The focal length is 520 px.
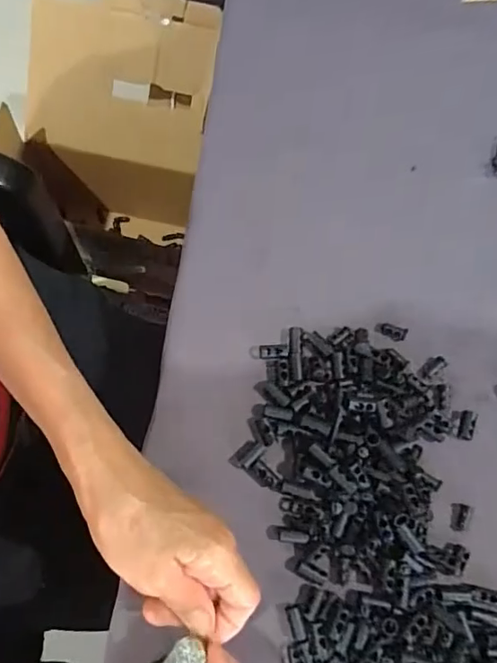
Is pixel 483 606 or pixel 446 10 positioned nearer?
pixel 483 606

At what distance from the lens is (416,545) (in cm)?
32.3

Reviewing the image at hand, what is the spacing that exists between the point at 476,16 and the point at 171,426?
422 mm

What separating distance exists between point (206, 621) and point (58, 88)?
2.503 ft

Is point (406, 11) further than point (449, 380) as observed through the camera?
Yes

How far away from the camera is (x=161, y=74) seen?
735mm

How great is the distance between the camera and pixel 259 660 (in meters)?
0.305

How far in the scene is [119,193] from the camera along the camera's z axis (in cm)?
82.6

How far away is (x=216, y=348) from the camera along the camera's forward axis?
0.351 meters

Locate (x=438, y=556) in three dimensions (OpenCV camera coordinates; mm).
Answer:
(112, 138, 329)

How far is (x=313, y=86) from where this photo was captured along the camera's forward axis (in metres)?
0.536

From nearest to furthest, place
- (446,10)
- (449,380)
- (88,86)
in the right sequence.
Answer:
(449,380) < (446,10) < (88,86)

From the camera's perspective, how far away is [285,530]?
320 millimetres

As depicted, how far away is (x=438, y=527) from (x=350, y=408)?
92 mm

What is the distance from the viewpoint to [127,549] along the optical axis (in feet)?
0.782

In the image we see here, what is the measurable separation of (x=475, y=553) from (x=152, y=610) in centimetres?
20.2

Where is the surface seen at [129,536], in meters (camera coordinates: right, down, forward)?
(-0.058, 0.099, 0.238)

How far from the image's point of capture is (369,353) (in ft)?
1.165

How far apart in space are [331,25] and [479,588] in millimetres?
464

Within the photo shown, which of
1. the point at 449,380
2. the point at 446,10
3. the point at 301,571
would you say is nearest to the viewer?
the point at 301,571

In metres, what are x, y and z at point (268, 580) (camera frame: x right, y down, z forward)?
(0.010, 0.157, 0.323)

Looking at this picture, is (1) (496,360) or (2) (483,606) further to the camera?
(1) (496,360)

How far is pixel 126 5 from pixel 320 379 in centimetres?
63.0
